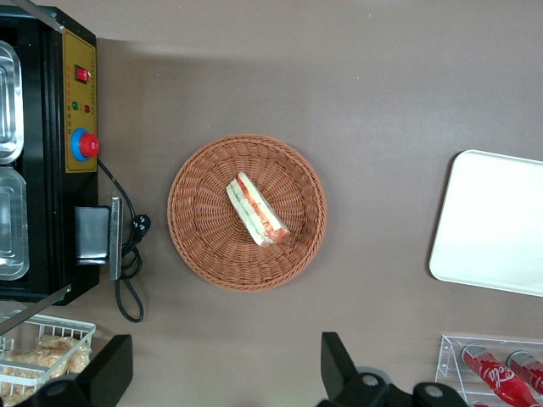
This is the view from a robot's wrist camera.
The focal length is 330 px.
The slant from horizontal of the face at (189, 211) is 46 degrees.
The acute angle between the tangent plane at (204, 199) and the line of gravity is 87 degrees.
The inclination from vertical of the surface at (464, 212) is 90 degrees.
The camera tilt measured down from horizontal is 84 degrees.
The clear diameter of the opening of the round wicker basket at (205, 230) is 27.3 cm.
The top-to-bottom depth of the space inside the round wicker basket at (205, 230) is 4.2 cm.
